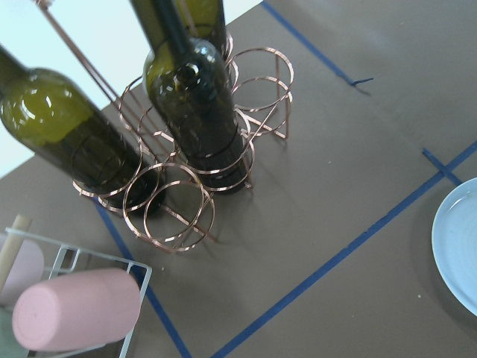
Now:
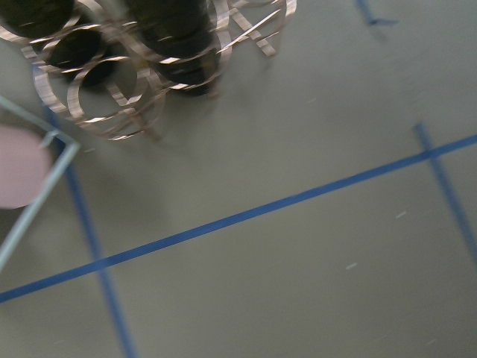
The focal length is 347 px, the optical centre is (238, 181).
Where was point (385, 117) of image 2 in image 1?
[394, 155]
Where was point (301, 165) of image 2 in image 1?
[342, 219]
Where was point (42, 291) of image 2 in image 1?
out of view
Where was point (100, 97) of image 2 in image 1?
[158, 222]
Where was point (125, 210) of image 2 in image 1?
[208, 310]
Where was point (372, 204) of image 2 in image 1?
[417, 230]
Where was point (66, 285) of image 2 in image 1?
out of view
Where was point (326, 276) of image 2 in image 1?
[406, 309]
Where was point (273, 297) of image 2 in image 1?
[367, 346]
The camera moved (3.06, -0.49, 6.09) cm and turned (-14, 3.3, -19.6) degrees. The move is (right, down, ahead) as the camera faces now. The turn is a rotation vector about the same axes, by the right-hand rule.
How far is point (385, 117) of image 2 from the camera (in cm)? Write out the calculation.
Match in image 1: (394, 155)
Lens distortion: small
Corrected for the turn = (394, 155) rotated by (14, -3.3, 19.6) degrees = (389, 122)
Shift in y = 122 − 117 = 5 px, too small to triangulate
Depth by eye ≈ 40.6 cm
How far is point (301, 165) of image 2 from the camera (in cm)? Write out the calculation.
Match in image 1: (342, 219)
Lens distortion: small
Corrected for the turn = (342, 219) rotated by (14, -3.3, 19.6) degrees = (316, 164)
Shift in x = 316 − 301 = 15 px
Pixels from centre = 316 − 238 = 78 px
Depth = (focal length × move right − pixels from centre × move ahead) / shift = (347 × 3.06 − 78 × 6.09) / 15 = (1061.82 − 475.02) / 15 = 586.8 / 15 = 39.1 cm
